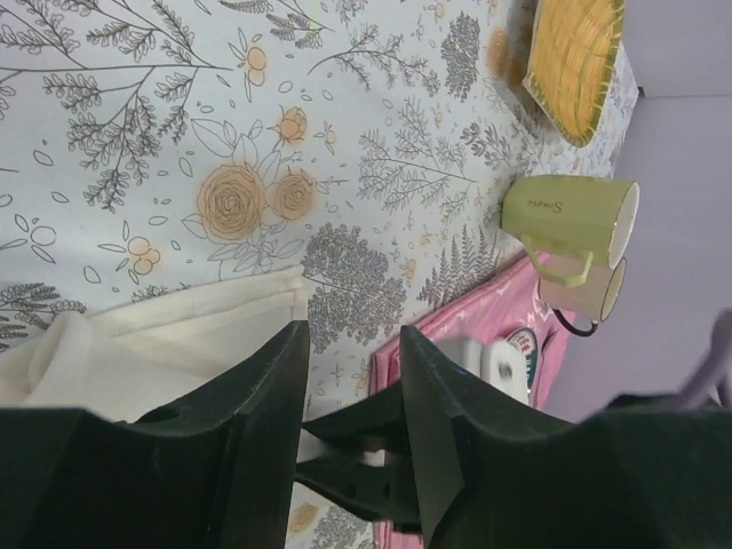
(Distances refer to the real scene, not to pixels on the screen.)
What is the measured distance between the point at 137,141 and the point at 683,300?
0.831 meters

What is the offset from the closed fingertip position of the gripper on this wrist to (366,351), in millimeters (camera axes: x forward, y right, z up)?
(204, 9, -39)

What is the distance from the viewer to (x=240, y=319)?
0.831ft

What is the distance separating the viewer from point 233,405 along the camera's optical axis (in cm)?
8.0

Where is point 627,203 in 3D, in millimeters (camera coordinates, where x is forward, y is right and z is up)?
(409, 249, 70)

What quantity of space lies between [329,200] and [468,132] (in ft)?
0.554

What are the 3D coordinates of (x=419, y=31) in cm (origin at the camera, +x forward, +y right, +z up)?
(30.3, 4.2, 16.8)

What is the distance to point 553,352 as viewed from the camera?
0.737 meters

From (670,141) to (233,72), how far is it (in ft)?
2.702

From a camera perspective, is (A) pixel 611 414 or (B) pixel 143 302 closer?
(A) pixel 611 414

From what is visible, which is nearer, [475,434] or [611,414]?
[611,414]

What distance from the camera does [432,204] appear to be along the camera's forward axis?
1.216ft

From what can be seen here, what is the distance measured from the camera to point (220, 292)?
23.8 cm

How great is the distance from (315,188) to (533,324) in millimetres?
437

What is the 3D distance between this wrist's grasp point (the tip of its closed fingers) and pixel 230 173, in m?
0.121

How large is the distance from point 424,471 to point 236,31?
205 millimetres

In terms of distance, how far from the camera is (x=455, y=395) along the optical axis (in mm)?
85

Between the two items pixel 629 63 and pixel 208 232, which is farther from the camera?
pixel 629 63

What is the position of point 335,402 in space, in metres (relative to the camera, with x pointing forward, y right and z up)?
(0.340, -0.016, -0.094)

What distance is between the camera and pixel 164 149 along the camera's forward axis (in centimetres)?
19.7

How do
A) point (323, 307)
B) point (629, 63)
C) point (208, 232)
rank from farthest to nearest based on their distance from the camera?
point (629, 63) → point (323, 307) → point (208, 232)

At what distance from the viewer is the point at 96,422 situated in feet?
0.117

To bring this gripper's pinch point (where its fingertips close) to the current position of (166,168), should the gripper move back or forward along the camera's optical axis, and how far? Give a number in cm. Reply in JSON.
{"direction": "forward", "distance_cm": 5.1}

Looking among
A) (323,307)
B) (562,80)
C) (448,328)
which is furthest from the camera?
(562,80)

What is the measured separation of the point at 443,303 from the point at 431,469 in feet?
1.139

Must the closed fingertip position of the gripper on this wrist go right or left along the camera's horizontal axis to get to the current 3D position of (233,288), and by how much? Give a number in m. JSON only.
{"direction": "left", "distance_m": 0.066}

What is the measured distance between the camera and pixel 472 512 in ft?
0.207
